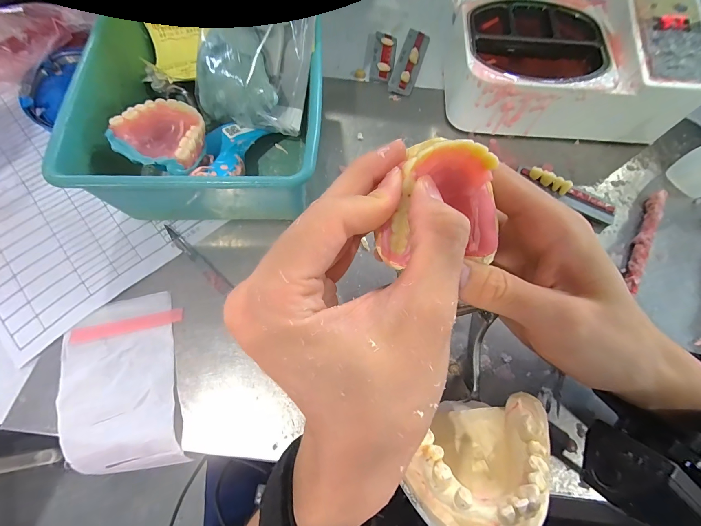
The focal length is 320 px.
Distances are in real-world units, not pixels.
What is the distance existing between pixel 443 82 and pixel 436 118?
46 millimetres

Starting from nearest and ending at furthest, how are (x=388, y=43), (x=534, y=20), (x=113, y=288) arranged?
(x=113, y=288)
(x=534, y=20)
(x=388, y=43)

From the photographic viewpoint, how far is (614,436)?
14.5cm

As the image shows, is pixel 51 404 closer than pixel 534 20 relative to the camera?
Yes

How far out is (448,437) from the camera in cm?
15.9

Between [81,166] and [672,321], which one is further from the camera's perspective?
[672,321]

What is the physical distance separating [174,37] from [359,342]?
315mm

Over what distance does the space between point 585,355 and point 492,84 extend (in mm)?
206

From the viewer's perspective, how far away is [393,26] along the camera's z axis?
33.6cm

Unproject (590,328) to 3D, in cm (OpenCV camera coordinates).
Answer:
(9.8, 2.6, 12.8)

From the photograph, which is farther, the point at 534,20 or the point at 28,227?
the point at 534,20

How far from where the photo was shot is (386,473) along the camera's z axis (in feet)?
0.387

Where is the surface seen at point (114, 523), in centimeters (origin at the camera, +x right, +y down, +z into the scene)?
(-67.5, 74.5, 90.4)

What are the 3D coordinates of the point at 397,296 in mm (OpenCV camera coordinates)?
(16, 11, 109)

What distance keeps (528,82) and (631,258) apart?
15.8 cm

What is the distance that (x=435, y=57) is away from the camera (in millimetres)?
322

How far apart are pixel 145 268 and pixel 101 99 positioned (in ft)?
0.408

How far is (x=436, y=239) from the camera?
0.108 m

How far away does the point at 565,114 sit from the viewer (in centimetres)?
26.1

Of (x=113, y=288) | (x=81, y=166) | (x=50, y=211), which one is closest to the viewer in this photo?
(x=81, y=166)

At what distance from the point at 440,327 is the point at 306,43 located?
21.9cm

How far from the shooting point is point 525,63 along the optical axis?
0.870ft

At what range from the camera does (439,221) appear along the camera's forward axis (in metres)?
0.109
